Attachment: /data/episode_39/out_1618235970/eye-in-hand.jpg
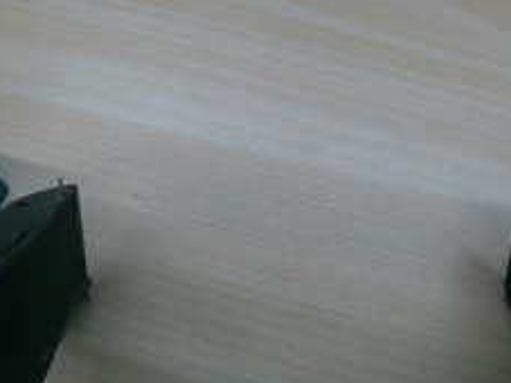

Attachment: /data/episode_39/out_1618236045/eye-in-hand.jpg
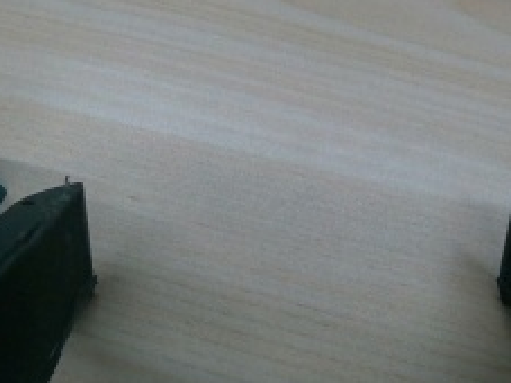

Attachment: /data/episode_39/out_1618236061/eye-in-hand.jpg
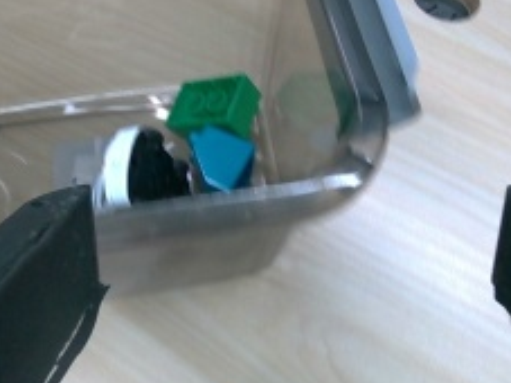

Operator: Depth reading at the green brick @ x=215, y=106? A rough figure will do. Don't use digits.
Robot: Twenty-seven centimetres.
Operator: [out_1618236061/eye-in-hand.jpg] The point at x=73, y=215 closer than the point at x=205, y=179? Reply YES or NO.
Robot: YES.
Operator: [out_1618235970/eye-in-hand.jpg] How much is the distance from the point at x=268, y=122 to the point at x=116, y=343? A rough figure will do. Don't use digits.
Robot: Six centimetres.
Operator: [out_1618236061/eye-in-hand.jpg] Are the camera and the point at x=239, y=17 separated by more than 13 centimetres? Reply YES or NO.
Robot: YES.
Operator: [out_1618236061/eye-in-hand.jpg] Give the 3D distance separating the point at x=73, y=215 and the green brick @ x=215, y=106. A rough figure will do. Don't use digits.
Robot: Nineteen centimetres.
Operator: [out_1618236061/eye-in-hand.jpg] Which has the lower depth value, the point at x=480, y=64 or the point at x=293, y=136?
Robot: The point at x=293, y=136.
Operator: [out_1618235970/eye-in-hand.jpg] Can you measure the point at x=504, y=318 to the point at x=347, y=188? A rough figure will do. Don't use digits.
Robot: Four centimetres.
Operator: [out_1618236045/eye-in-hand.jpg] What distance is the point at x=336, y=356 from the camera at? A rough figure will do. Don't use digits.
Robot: Ten centimetres.
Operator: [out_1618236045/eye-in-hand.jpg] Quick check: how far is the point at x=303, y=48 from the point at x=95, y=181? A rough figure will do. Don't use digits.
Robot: Six centimetres.
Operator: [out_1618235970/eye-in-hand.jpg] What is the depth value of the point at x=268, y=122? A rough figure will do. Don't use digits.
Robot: Twelve centimetres.
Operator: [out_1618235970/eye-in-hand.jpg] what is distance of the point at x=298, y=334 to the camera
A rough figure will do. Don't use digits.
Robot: Ten centimetres.
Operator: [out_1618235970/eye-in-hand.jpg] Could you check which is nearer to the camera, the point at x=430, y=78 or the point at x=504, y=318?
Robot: The point at x=504, y=318.
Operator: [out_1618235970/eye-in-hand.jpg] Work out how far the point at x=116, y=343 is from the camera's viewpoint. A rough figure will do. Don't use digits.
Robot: Ten centimetres.
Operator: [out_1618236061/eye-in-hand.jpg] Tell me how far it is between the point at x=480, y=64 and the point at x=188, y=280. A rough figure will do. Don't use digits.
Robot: Twenty-four centimetres.
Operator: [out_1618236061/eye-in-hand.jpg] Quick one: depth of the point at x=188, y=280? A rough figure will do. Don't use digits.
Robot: Twenty-six centimetres.
